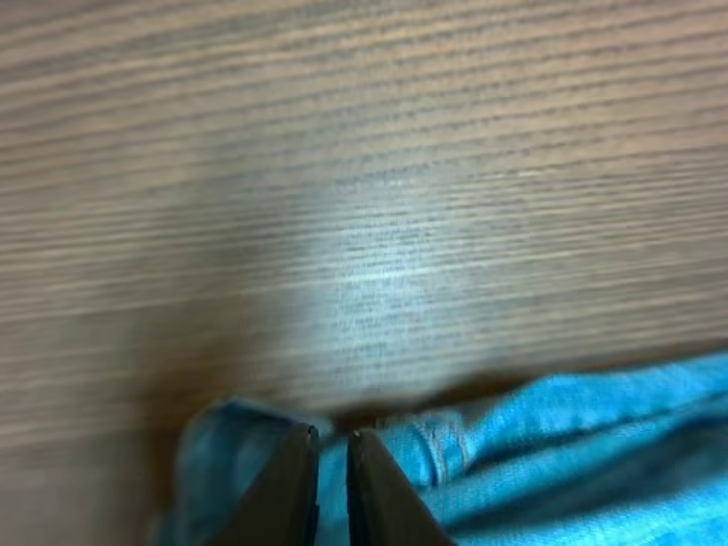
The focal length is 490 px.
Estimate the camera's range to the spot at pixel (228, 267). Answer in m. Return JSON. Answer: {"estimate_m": 0.177}
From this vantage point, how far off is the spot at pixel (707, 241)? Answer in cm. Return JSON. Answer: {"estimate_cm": 20.7}
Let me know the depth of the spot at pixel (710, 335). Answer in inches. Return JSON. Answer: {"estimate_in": 8.0}
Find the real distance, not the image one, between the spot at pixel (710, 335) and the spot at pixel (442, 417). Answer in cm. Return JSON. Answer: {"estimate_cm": 11.7}
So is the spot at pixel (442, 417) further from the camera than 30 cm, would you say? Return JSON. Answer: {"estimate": false}
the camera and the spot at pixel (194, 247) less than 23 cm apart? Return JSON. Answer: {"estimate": true}
